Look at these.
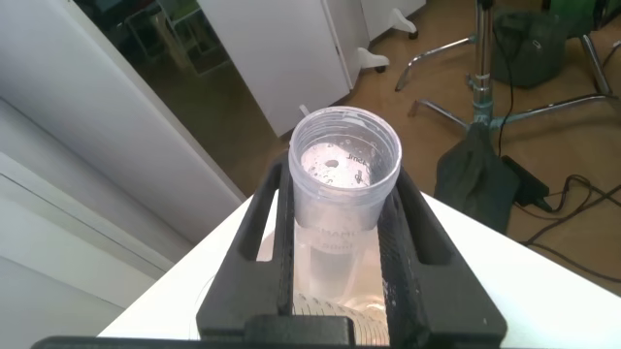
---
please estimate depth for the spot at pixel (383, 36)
around 170.3 centimetres

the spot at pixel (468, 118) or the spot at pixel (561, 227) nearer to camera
the spot at pixel (561, 227)

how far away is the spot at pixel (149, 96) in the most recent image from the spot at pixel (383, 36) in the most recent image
around 138.1 centimetres

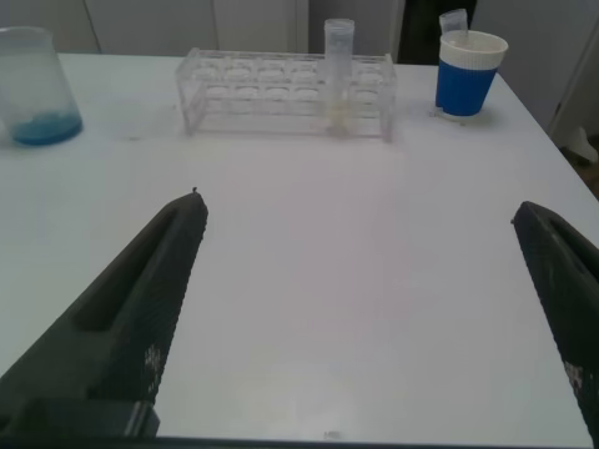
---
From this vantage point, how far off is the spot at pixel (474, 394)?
around 24.5 centimetres

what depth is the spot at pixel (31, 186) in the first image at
around 56.3 centimetres

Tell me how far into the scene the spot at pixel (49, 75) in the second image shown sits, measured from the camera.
around 44.0 centimetres

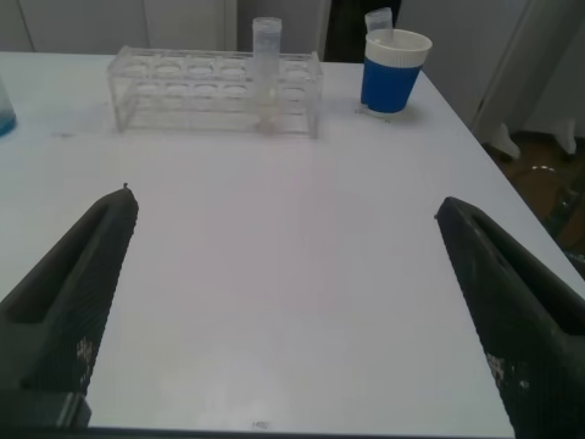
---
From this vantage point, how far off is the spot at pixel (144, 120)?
around 47.1 centimetres

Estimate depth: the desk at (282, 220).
around 36.4 centimetres

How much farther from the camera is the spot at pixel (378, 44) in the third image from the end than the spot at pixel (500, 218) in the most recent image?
127.5 centimetres

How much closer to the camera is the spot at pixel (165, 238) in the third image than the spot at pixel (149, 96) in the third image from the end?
38.6 centimetres

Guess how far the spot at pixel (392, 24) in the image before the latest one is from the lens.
around 112.1 centimetres

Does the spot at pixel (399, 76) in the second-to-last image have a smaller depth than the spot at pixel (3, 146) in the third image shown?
no

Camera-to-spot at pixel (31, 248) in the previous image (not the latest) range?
around 35.0 centimetres

